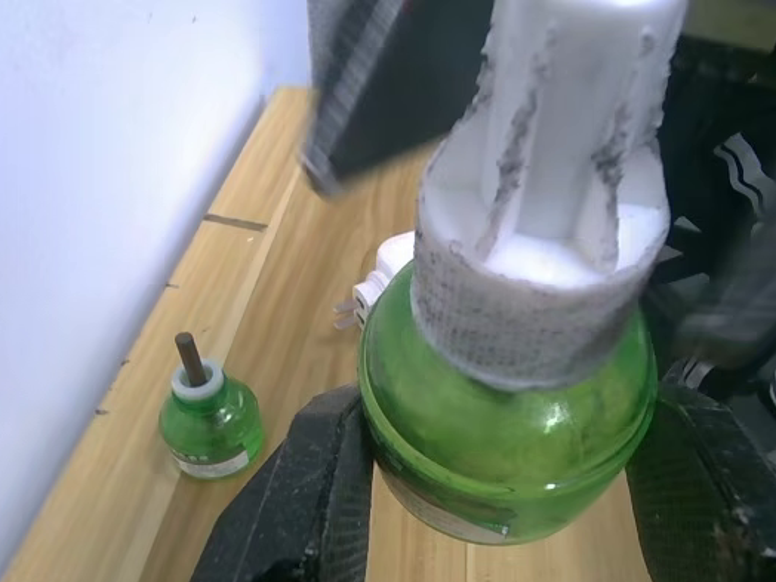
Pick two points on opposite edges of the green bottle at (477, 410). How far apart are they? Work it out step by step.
Physical span ≈ 3.6 cm
Edges: (360, 384), (636, 445)
Span in the image = sqrt((636 - 360)^2 + (445 - 384)^2) = 283 px
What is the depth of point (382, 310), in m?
0.08
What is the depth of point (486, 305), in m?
0.06
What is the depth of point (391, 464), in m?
0.08
